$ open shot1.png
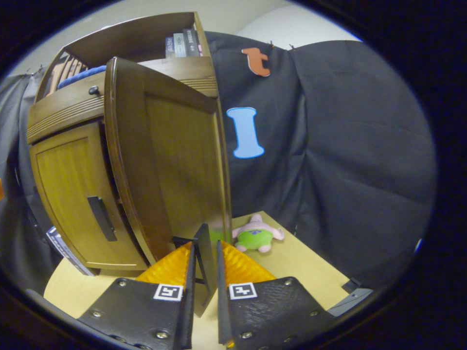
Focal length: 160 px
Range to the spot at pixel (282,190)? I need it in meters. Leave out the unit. 0.978
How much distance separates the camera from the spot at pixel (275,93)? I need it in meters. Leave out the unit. 0.804
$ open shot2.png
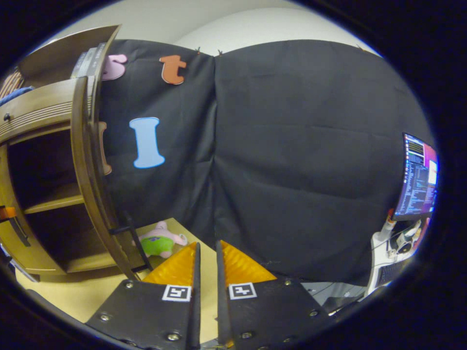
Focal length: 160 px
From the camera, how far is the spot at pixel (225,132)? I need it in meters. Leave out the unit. 0.928
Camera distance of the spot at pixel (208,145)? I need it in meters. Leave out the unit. 0.966
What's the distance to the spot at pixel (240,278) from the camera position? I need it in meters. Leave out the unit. 0.076
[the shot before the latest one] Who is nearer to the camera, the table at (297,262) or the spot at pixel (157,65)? spot at pixel (157,65)
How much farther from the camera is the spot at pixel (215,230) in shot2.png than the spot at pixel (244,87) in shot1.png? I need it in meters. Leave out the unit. 0.436
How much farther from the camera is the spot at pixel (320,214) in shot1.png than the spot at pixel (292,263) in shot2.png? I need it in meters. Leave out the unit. 0.131
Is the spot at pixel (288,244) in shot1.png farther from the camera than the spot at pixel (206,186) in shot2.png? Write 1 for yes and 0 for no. 0
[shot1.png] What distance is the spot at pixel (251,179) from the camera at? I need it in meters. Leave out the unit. 0.874
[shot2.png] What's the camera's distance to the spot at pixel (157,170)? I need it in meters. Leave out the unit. 0.770
